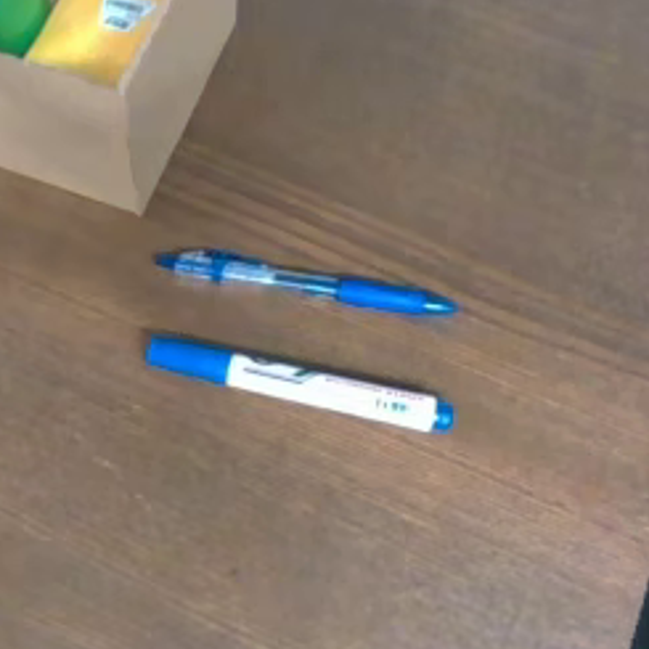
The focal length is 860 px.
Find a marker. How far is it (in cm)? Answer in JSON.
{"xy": [337, 393], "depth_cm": 38.1}
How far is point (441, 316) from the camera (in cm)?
41.1
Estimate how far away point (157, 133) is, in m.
0.412
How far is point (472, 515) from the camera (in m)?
0.373
